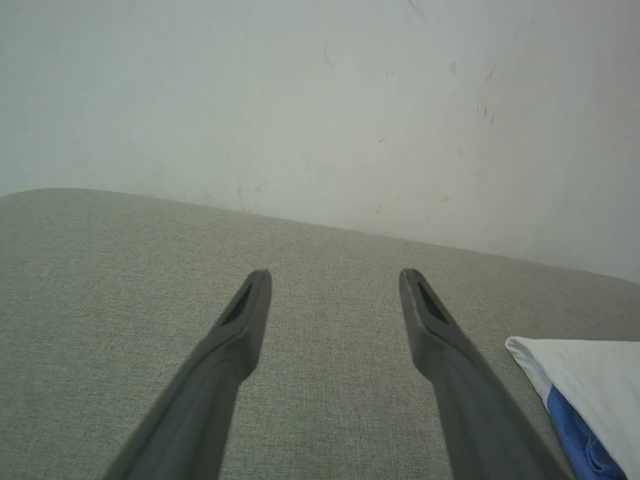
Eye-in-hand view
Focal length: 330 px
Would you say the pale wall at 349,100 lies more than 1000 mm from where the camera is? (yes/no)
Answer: no
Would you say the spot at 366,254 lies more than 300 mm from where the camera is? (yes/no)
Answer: yes
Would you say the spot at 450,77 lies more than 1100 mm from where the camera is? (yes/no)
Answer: no
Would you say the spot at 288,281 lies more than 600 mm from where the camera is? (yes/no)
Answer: no
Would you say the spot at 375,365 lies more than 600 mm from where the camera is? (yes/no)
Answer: no
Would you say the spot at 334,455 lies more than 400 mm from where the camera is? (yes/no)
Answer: no
